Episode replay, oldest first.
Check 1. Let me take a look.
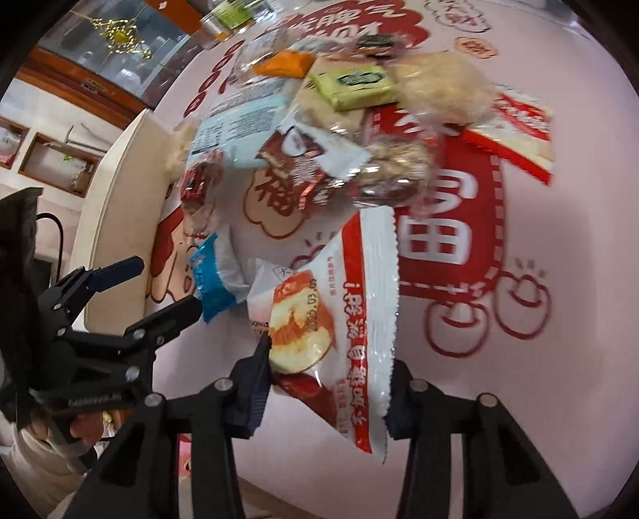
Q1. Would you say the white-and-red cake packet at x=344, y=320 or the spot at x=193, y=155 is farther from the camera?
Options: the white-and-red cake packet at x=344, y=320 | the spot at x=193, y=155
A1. the spot at x=193, y=155

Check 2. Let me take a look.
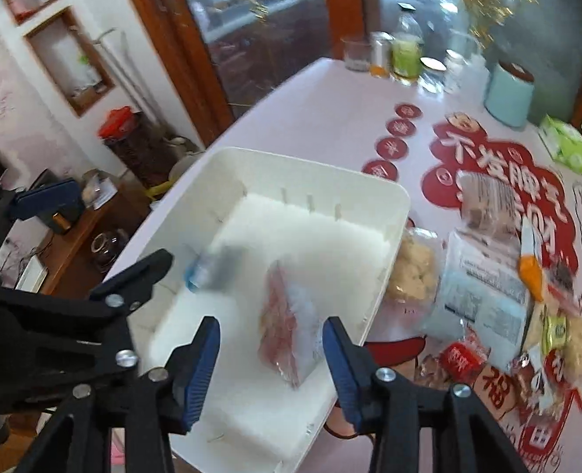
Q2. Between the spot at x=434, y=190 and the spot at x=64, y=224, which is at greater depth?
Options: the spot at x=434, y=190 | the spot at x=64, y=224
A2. the spot at x=64, y=224

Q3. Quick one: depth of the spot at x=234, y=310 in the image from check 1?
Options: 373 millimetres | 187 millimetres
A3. 187 millimetres

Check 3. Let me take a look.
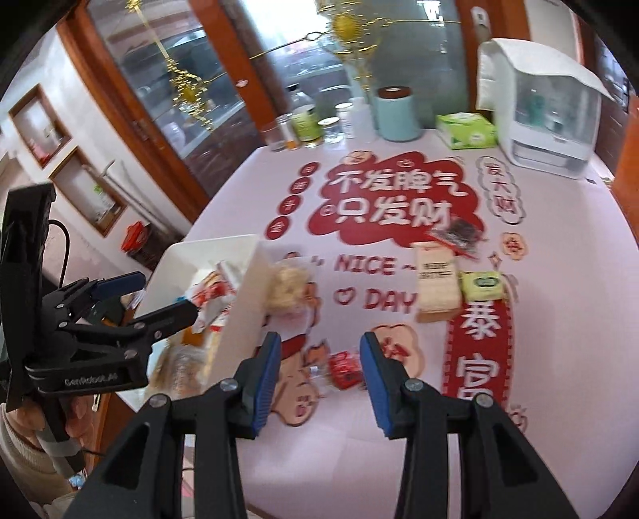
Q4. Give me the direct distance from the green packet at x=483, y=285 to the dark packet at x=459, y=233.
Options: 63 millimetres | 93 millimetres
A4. 93 millimetres

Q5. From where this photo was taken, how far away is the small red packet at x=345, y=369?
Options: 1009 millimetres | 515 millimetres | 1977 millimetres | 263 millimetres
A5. 263 millimetres

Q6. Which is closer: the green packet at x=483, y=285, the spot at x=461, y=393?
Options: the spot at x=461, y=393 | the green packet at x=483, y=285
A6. the spot at x=461, y=393

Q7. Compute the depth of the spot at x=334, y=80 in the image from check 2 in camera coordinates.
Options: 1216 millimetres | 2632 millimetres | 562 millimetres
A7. 562 millimetres

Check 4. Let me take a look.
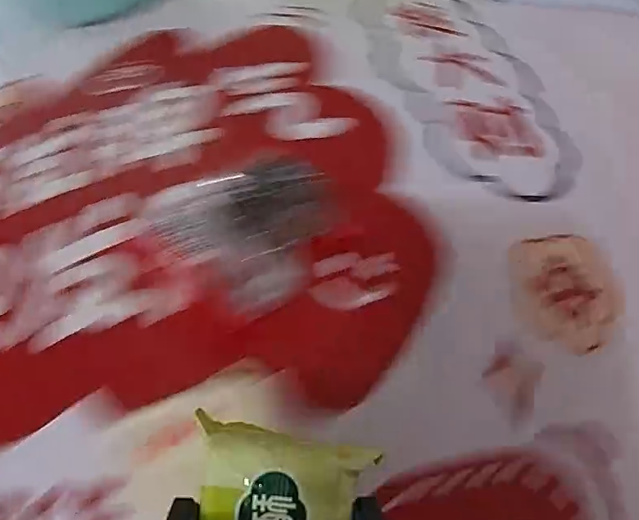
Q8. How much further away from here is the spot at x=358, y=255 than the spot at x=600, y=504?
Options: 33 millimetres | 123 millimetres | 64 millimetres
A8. 64 millimetres

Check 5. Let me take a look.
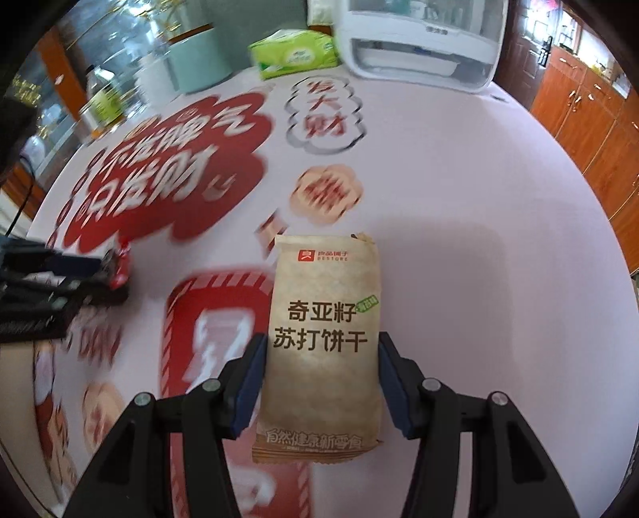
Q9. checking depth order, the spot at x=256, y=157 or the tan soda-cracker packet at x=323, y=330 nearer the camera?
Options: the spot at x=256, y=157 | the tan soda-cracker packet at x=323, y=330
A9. the tan soda-cracker packet at x=323, y=330

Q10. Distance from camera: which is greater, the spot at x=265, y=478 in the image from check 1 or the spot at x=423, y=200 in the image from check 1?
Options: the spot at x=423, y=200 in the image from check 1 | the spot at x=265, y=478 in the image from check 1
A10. the spot at x=265, y=478 in the image from check 1

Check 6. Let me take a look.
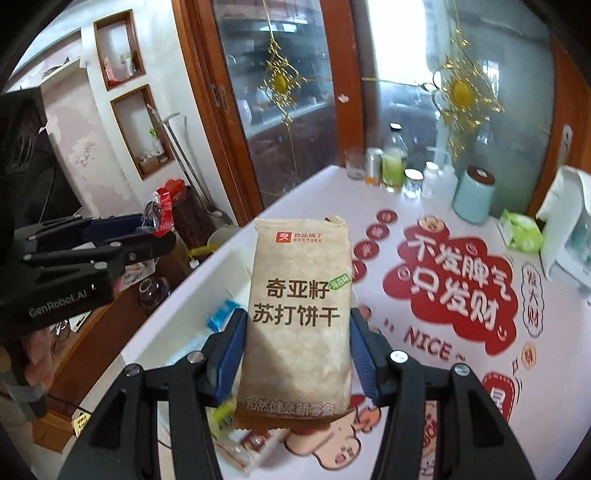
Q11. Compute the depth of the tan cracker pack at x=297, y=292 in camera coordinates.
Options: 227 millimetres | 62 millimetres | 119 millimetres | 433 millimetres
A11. 119 millimetres

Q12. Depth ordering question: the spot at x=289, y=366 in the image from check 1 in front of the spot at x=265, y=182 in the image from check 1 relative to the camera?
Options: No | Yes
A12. Yes

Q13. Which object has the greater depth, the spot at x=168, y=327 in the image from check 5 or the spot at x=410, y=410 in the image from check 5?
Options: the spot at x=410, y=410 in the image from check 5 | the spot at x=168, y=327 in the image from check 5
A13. the spot at x=168, y=327 in the image from check 5

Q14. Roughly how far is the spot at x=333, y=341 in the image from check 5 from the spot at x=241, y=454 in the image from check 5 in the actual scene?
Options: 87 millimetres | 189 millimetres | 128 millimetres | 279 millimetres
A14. 87 millimetres

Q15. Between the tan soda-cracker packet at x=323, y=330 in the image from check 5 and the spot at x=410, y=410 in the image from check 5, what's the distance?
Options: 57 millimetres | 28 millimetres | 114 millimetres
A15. 57 millimetres

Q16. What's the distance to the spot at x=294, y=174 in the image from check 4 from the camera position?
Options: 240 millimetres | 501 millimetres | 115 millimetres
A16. 240 millimetres

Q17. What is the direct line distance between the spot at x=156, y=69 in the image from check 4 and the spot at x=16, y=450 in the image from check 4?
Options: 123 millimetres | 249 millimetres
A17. 249 millimetres

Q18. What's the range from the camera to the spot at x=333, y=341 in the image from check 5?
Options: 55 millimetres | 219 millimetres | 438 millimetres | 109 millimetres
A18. 109 millimetres

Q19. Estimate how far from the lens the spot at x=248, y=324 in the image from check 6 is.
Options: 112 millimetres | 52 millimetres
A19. 112 millimetres

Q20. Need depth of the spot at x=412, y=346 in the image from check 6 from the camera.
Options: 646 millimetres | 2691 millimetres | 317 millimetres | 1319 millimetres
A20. 317 millimetres

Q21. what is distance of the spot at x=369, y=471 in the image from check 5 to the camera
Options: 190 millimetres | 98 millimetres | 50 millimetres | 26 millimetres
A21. 98 millimetres

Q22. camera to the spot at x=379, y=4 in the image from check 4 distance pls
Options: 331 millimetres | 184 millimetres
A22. 331 millimetres

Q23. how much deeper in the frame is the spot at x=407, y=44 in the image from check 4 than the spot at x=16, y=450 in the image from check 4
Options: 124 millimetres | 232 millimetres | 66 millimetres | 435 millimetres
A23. 124 millimetres

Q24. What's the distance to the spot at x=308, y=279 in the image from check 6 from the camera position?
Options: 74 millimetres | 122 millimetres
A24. 122 millimetres

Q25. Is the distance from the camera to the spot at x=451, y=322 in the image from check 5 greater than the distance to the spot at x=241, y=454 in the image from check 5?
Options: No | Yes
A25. Yes

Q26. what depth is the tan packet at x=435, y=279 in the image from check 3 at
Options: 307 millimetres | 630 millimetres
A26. 307 millimetres

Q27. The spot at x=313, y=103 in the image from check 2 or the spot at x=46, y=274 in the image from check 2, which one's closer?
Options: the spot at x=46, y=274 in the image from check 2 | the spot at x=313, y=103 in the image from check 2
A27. the spot at x=313, y=103 in the image from check 2

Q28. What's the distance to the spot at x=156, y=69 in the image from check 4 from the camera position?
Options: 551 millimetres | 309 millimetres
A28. 309 millimetres

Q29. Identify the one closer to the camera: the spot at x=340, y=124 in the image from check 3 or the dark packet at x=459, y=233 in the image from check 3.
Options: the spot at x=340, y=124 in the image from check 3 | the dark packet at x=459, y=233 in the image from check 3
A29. the dark packet at x=459, y=233 in the image from check 3

